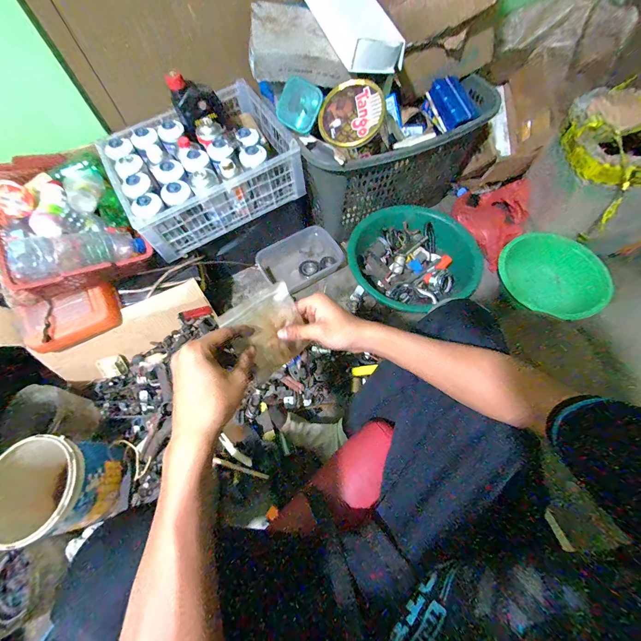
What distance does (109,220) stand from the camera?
2.223 ft

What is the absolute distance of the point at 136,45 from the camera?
0.689 m

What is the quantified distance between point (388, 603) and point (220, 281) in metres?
0.799

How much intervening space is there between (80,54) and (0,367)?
28.93 inches

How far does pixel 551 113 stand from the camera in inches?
36.64

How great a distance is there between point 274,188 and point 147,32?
0.436m

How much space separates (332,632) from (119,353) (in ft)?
2.478

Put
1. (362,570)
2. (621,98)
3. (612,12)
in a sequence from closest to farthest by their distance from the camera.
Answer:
(362,570), (621,98), (612,12)

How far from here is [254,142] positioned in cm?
70.8

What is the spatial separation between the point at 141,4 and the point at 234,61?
20.6 centimetres

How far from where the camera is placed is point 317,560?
1.248 ft

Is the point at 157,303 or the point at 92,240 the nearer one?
the point at 92,240

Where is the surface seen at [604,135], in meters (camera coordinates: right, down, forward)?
(0.673, -0.438, 0.699)

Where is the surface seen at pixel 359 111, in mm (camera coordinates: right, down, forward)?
(87, -464, 656)

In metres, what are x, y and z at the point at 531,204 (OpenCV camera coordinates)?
(0.651, -0.356, 0.910)

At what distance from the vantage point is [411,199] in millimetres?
865

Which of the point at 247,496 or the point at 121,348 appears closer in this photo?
the point at 247,496

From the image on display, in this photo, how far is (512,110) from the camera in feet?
3.393

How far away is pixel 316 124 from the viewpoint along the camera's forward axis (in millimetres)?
677

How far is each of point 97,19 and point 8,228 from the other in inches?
19.47

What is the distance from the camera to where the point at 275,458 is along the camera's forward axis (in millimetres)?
683

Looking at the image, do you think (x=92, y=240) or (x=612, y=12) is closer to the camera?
(x=92, y=240)

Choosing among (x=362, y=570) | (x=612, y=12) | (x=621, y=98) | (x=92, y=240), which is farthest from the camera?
(x=612, y=12)
